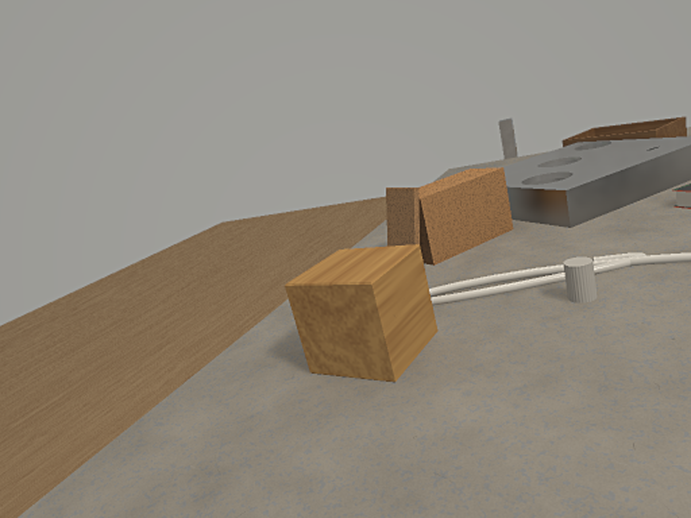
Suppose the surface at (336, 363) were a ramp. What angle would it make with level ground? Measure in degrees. 90
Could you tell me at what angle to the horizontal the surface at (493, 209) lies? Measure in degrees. 90
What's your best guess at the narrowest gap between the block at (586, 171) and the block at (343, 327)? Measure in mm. 219
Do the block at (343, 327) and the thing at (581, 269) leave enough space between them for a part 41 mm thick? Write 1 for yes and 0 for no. 1
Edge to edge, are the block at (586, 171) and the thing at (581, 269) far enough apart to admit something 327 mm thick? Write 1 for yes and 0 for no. 0
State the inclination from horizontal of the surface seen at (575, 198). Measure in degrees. 90
